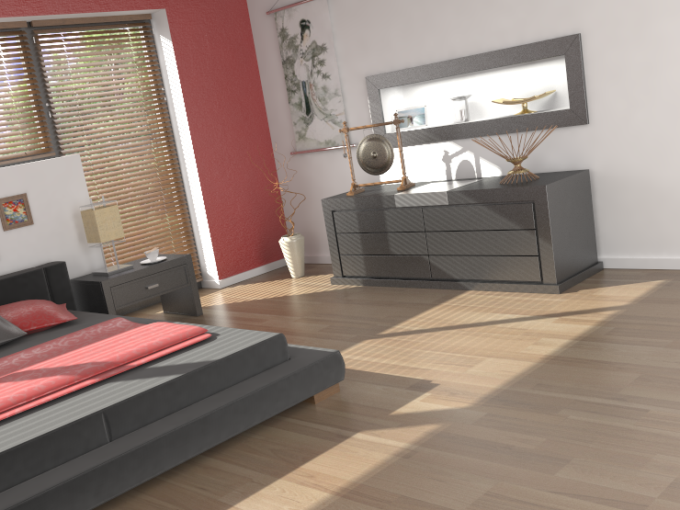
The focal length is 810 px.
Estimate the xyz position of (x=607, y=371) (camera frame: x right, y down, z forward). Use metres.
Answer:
(1.07, 0.47, 3.33)

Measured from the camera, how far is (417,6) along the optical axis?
5.44 metres

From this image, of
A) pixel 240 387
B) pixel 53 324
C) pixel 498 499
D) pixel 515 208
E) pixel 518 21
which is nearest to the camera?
pixel 498 499

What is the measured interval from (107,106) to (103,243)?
39.3 inches

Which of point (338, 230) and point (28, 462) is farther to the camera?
point (338, 230)

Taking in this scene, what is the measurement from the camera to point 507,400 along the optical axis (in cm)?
319

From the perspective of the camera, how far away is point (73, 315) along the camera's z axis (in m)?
4.41

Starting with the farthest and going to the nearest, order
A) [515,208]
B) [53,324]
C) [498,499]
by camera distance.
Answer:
[515,208], [53,324], [498,499]

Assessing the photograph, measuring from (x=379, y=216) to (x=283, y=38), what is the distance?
1821 mm

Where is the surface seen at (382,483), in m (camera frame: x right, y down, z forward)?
(0.14, 0.75, 2.65)

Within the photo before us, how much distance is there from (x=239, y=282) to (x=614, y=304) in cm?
307

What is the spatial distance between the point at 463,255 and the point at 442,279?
26cm

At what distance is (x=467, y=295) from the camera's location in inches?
192

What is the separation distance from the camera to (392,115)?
5.91 m

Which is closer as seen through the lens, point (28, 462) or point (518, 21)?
point (28, 462)

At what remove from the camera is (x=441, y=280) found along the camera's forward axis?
5127 mm

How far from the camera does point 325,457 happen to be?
2.92 m

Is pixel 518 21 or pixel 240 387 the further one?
pixel 518 21

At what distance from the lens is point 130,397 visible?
2953 millimetres

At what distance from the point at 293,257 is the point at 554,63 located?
7.43 feet

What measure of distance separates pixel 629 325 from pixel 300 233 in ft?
9.43

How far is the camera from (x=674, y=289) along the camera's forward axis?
4.33 metres

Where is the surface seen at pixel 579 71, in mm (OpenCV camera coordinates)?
(1360, -1045, 4797)
